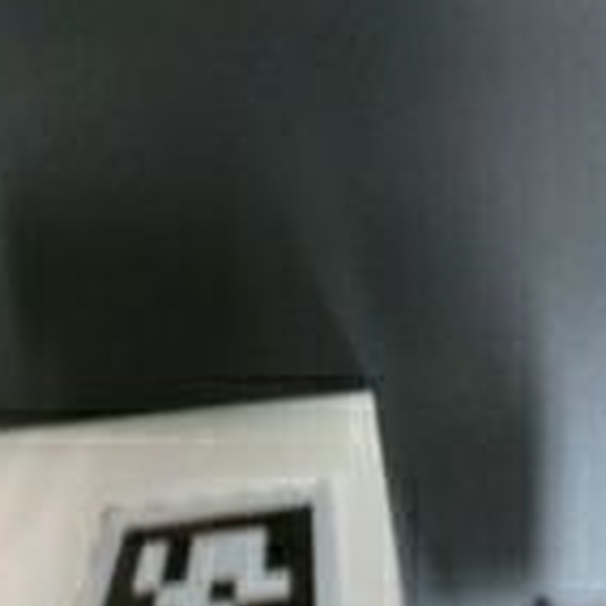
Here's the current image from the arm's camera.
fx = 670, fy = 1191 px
What distance is there between the spot at pixel <49, 104> and the spot at pixel <245, 343>, in mm? Answer: ~29 millimetres
In this picture, how far from the camera is the spot at pixel <245, 343>, in mm? Answer: ~87 millimetres
At what distance from the camera does the spot at pixel <347, 32> appear, in mm? Answer: ~80 millimetres
So how far is the spot at pixel <411, 467> from the spot at pixel <369, 138>, in mm? Answer: ~26 millimetres
Distance of the spot at pixel <138, 437> from the lens, in mm? Answer: ~86 millimetres
The spot at pixel <138, 437> is how far from the spot at pixel <347, 32>, in mm? Answer: ~39 millimetres
i need the depth for the spot at pixel <49, 104>
In mm, please. Answer: ~82 millimetres
does the camera sit more than 50 millimetres from the spot at pixel <411, 467> Answer: Yes
